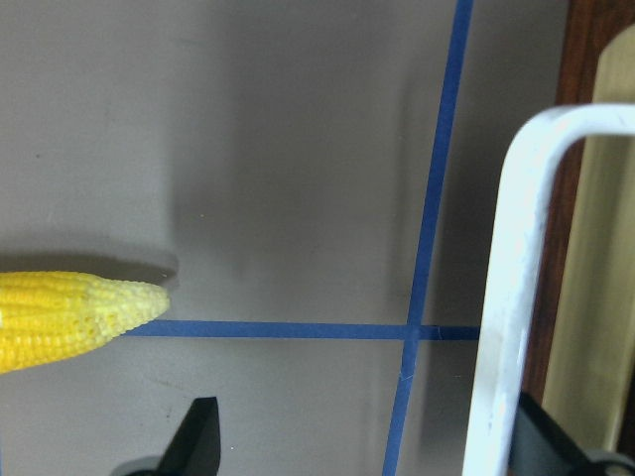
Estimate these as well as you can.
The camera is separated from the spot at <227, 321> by 11.0 inches.
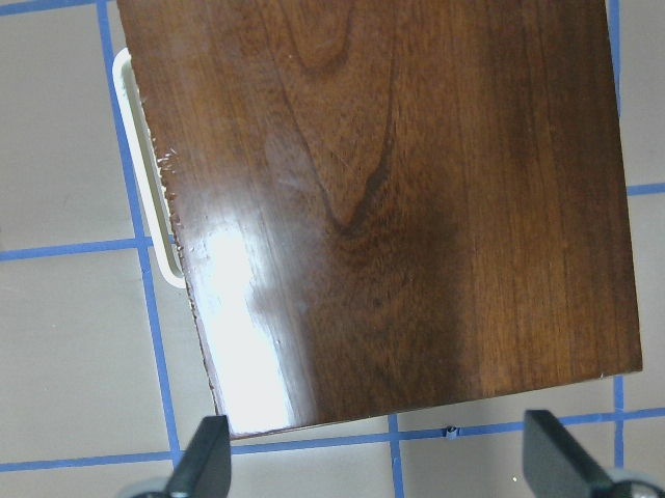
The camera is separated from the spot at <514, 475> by 22.2 inches.
